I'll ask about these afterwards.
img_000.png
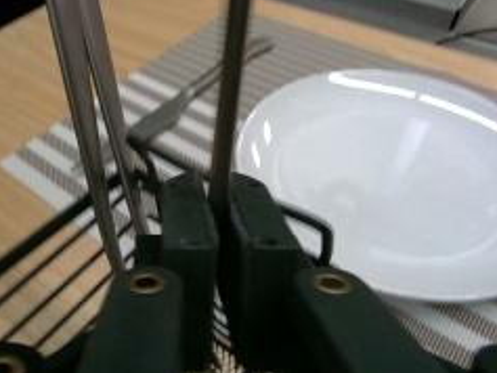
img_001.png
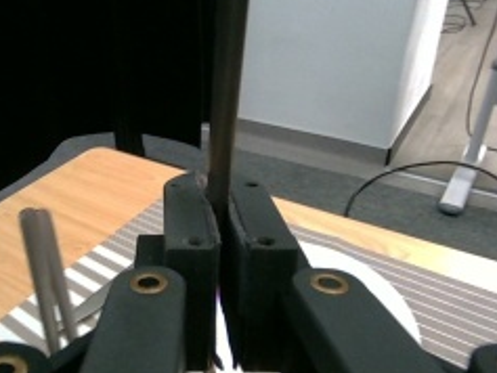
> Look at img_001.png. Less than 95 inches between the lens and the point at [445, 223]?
Yes
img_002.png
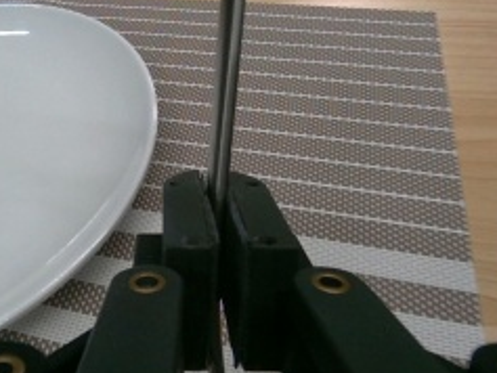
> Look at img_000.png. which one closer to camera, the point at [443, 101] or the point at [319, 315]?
The point at [319, 315]
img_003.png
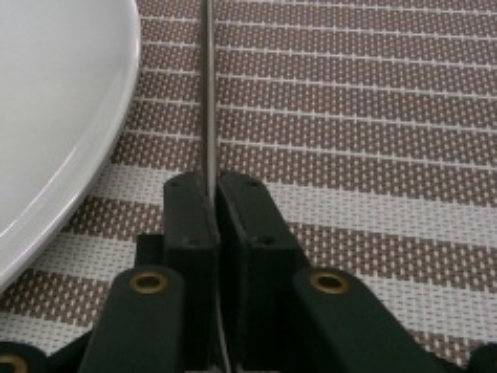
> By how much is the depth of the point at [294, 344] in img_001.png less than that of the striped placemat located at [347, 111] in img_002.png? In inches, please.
5.4 inches
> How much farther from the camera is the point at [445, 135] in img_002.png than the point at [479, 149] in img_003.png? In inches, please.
2.8 inches
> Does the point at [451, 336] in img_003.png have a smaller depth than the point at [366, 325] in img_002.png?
No
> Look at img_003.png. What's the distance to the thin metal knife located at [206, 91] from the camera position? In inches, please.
5.3 inches
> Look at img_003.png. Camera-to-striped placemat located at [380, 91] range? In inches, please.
5.7 inches
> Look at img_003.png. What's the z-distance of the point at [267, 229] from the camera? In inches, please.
3.2 inches
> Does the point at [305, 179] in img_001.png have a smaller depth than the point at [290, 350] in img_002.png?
No
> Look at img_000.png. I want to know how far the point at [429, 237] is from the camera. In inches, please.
11.3 inches
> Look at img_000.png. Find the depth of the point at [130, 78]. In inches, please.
15.6 inches
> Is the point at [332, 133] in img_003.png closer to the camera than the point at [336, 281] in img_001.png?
No
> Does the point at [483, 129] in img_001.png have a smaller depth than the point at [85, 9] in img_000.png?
No
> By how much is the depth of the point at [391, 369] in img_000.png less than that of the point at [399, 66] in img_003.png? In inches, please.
3.6 inches
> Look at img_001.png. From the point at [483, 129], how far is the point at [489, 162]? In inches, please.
8.3 inches
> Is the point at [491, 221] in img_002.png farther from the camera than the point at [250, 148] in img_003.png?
Yes
